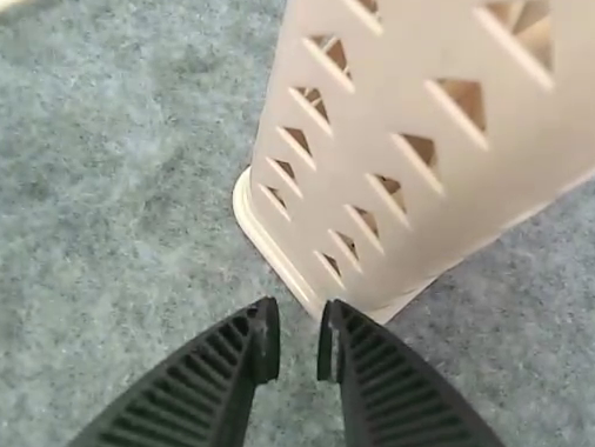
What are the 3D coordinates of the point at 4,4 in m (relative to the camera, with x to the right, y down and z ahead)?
(-0.101, -0.076, 0.183)

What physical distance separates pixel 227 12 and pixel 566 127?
0.162 meters

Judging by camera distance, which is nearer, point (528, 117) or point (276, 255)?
point (528, 117)

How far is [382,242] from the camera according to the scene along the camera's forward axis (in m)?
0.121

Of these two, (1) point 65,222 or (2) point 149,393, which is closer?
(2) point 149,393

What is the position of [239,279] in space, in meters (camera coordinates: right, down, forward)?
(-0.018, 0.017, 0.163)

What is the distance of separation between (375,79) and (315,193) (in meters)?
0.043

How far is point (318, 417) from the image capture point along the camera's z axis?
153 mm

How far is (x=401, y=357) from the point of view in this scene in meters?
0.107

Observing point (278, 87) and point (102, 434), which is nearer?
point (102, 434)

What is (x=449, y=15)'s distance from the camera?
7.6 cm

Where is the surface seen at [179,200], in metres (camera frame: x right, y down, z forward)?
(-0.037, -0.007, 0.168)

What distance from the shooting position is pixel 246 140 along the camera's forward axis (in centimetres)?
18.3

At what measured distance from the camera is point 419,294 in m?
0.176

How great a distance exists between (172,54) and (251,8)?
4.0 cm

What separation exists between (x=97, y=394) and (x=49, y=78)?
0.102m

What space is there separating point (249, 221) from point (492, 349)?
0.290 feet

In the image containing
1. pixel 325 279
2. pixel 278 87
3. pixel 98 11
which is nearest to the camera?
pixel 278 87

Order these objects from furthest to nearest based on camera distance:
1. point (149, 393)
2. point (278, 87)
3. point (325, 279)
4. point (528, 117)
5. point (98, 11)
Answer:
point (98, 11), point (325, 279), point (278, 87), point (149, 393), point (528, 117)

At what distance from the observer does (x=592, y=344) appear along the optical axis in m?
0.183

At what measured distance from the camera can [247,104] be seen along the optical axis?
0.189m

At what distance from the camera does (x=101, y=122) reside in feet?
0.567

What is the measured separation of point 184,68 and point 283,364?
0.108m
